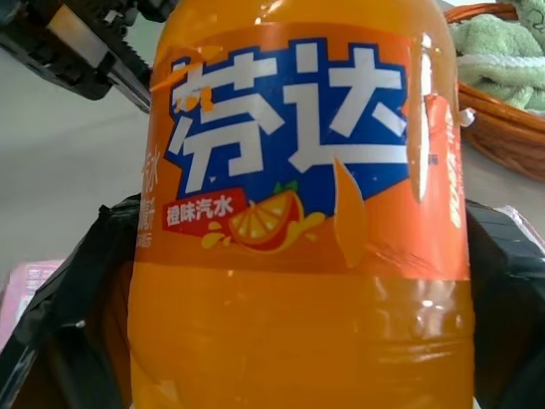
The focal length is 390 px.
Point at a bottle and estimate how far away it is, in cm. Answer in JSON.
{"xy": [259, 208], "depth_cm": 5.6}
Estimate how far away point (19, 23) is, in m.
0.083
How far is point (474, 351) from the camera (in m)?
0.067
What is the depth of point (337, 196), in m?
0.055
